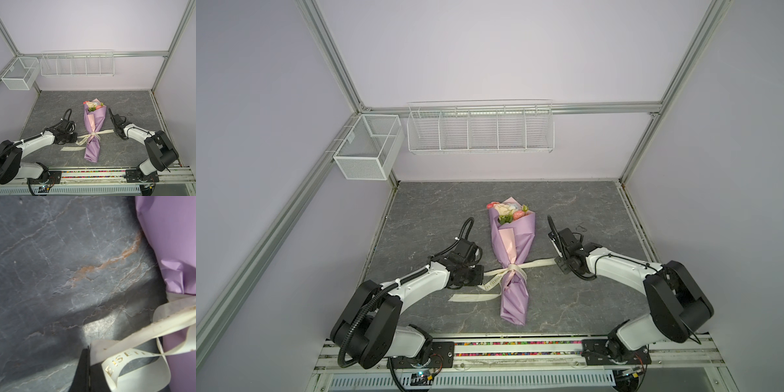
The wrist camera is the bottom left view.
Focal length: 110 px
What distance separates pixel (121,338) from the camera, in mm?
It's about 127 mm away.
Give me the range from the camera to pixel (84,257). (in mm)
I'd say 96 mm.
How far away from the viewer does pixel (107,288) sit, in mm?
I'd estimate 110 mm.
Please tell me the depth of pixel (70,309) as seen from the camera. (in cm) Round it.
It's 10 cm away.
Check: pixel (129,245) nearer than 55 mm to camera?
no
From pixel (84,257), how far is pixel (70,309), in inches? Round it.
It comes to 2 in.
